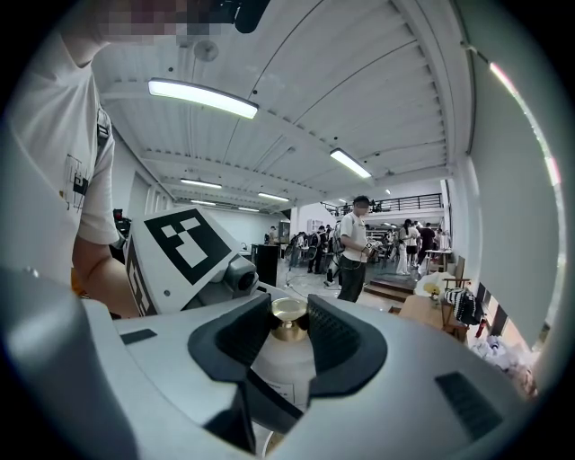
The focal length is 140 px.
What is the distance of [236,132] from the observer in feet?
6.480

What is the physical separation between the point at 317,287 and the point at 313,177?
3.004m

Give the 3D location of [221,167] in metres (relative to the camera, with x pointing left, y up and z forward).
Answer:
(1.761, 1.525, 3.088)

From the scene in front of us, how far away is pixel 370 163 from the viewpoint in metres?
2.627

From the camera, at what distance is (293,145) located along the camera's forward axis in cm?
232.9

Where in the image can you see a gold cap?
[288, 309]

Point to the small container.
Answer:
[286,368]

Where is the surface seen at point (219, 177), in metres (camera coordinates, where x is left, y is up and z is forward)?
(2.263, 1.595, 3.916)

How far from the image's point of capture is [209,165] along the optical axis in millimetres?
2926

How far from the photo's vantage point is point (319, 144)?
84.80 inches

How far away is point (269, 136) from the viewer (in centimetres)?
209.4

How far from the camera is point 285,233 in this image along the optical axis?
210.81 inches

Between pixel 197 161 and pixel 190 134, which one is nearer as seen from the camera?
pixel 190 134

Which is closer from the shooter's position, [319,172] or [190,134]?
[190,134]

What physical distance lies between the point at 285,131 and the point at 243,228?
173.31 inches

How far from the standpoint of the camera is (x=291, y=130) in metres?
1.841

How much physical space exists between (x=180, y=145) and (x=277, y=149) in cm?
208.8

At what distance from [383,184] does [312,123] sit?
2.644m

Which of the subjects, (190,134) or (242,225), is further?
(242,225)
